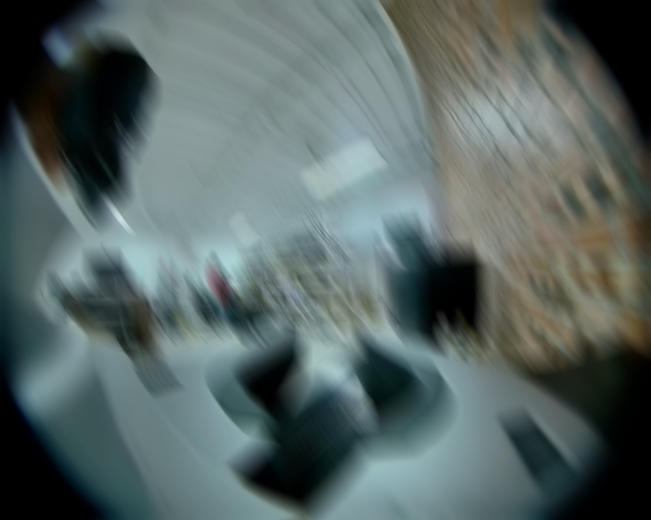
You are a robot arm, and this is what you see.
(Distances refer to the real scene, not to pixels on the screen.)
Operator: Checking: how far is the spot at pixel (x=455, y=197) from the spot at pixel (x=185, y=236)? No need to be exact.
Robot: About 5.7 m.
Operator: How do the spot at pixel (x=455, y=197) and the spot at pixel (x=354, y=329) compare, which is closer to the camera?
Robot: The spot at pixel (x=455, y=197).
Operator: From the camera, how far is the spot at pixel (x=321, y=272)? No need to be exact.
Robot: About 3.0 m.
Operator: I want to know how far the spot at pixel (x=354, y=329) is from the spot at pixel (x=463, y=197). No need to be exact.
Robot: About 2.7 m.
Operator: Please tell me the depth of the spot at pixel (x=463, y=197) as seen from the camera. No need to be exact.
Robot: About 0.9 m.
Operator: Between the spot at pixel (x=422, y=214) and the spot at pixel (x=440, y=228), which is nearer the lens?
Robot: The spot at pixel (x=440, y=228).
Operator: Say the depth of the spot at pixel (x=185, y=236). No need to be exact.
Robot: About 3.4 m.
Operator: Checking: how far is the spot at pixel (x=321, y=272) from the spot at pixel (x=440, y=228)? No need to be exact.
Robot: About 2.6 m.
